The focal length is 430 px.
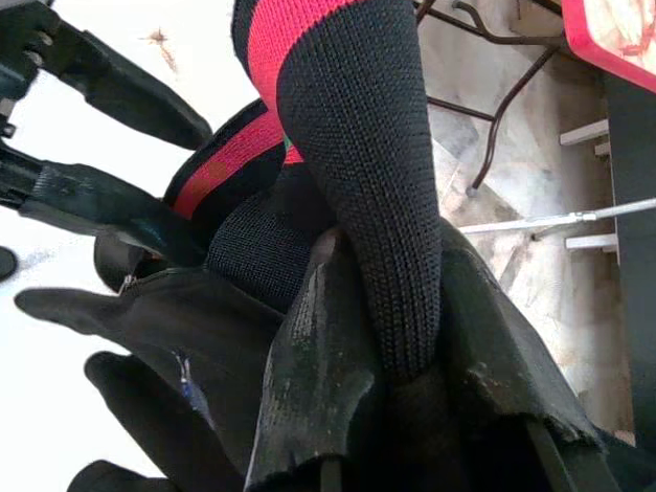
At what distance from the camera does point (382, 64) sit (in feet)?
0.201

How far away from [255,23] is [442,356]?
0.061m

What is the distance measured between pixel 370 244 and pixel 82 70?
0.174 metres

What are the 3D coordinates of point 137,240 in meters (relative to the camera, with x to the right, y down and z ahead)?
(-0.081, -0.002, 0.179)

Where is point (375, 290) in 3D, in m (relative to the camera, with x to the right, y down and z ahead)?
(0.007, 0.007, 0.062)

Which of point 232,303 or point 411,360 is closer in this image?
point 411,360

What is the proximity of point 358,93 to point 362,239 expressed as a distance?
0.070 feet

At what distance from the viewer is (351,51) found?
6.1 cm

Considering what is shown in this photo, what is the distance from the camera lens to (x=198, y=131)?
0.210 meters

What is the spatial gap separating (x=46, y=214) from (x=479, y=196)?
1.264 m

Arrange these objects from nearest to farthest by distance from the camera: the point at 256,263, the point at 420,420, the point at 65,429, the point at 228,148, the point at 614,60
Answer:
the point at 420,420 < the point at 256,263 < the point at 228,148 < the point at 614,60 < the point at 65,429

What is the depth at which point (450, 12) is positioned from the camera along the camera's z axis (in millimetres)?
1207

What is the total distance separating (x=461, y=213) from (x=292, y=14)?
1239 mm

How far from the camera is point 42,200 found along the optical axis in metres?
0.147

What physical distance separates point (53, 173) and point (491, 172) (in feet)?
4.352

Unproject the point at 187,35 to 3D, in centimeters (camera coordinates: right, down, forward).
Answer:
(-31.3, -47.2, 93.0)

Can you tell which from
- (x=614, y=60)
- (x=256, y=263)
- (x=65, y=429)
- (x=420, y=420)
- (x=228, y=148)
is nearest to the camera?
(x=420, y=420)

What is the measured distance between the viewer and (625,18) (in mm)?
436

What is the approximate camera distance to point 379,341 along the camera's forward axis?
0.062 metres

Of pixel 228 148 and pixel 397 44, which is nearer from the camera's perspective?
pixel 397 44

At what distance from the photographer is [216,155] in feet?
0.639

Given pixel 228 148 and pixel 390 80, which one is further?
pixel 228 148

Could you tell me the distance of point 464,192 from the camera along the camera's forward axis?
1.247 m
